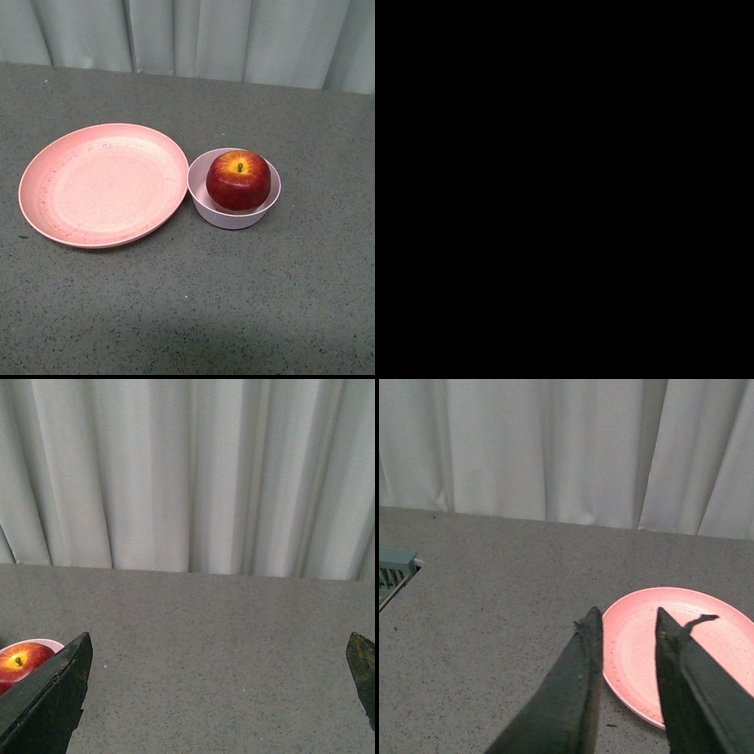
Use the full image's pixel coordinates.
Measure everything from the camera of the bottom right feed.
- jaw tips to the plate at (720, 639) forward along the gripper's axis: 0.269 meters.
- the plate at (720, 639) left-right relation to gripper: Right.
